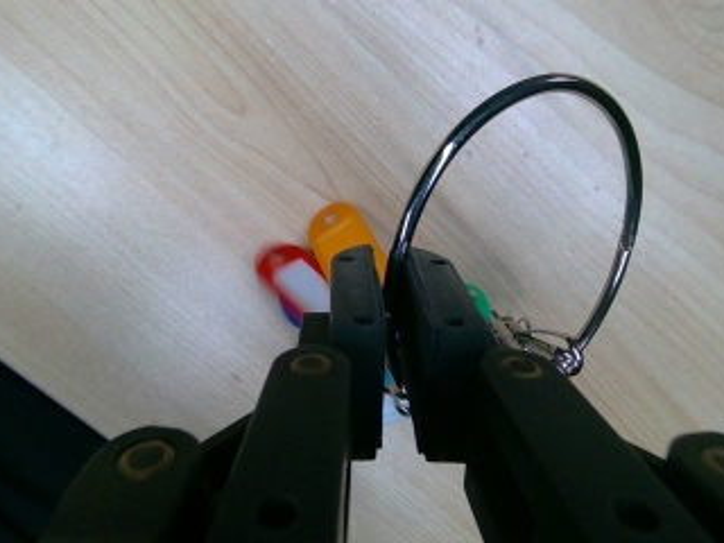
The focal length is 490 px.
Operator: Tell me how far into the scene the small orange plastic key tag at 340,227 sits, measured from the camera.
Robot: 180 mm
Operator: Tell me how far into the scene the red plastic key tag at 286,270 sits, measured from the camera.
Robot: 179 mm
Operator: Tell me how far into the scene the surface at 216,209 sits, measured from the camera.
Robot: 186 mm
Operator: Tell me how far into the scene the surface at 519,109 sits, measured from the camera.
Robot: 192 mm
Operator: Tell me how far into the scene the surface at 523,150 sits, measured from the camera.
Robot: 194 mm
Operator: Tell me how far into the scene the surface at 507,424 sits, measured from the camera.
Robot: 63 mm
